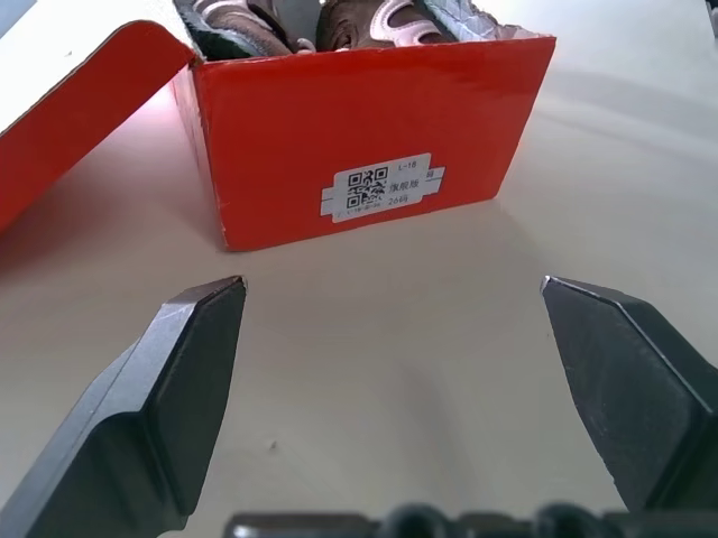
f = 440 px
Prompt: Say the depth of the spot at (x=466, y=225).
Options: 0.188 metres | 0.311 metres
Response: 0.188 metres

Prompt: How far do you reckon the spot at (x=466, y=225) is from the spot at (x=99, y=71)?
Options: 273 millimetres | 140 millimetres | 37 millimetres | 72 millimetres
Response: 140 millimetres

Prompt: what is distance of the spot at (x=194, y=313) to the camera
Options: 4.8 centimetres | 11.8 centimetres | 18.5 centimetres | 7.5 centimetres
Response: 7.5 centimetres

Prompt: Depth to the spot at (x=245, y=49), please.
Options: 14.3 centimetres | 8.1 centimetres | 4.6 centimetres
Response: 14.3 centimetres

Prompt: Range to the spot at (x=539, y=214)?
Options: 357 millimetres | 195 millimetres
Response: 195 millimetres

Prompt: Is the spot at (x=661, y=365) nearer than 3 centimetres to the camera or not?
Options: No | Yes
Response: No

